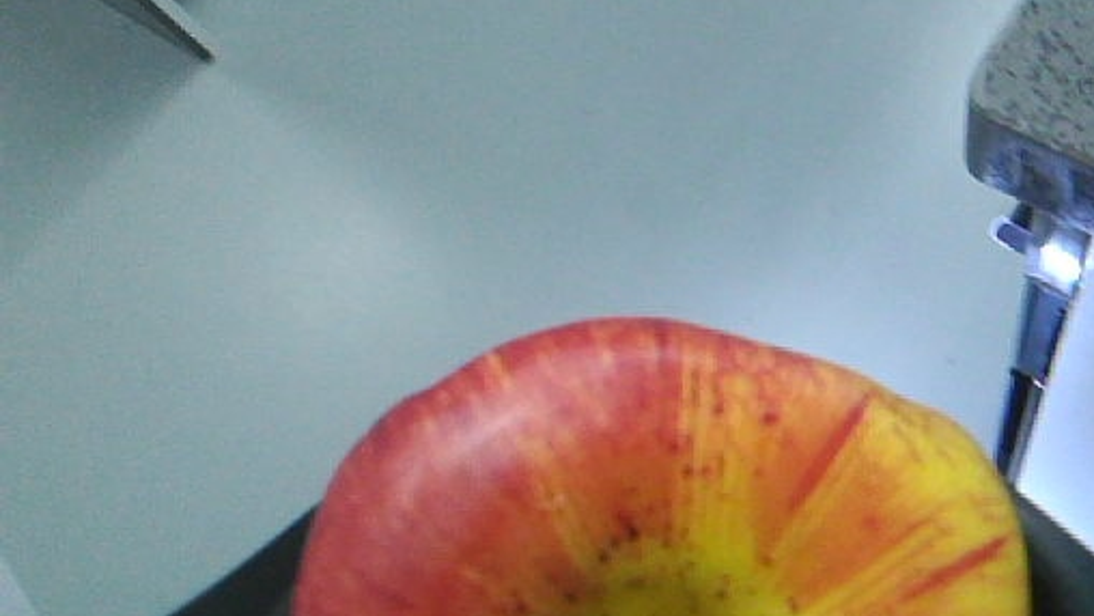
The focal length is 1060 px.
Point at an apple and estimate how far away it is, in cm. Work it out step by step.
Pixel: (653, 578)
Edge pixels: (300, 578), (1026, 578)
Span in pixels = 1026 − 300 = 726 px
Real span ≈ 6.0 cm
Distance = focal length × real span / span in pixels = 1060 × 6.0 / 726 = 8.8 cm
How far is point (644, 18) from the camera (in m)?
1.362
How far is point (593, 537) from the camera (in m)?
0.085
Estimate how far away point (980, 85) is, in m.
0.297
